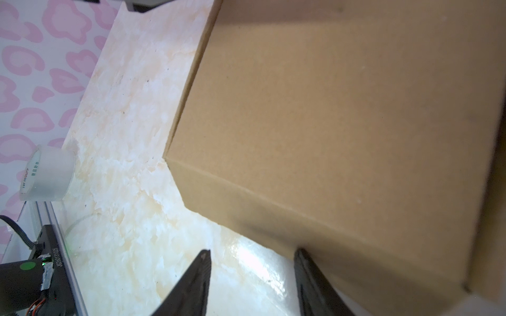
Relative to where the gripper currently aims, the box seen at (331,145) lies 0.04 m to the right and 0.06 m up.
In this image, the depth of the box is roughly 0.08 m.
